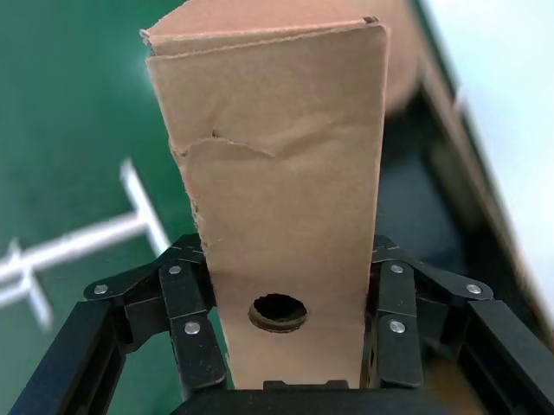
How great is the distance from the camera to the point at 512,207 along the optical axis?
1.810ft

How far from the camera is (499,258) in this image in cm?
57.7

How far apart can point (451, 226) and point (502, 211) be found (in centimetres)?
7.3

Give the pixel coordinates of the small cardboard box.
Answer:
[277,172]

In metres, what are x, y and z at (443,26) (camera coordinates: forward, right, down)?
(0.502, 0.216, -0.236)

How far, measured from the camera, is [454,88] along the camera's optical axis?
1.712 feet

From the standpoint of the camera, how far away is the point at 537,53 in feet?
1.585

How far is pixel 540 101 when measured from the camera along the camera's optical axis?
50.0cm

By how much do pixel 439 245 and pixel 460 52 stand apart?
28.2 cm

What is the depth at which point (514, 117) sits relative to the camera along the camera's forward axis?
0.514 metres

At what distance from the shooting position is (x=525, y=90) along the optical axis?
1.640ft

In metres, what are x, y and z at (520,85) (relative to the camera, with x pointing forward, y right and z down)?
(0.500, 0.312, -0.157)

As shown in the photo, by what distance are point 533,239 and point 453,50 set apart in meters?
0.293

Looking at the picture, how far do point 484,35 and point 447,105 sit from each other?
0.093m

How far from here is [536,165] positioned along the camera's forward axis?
52.6cm
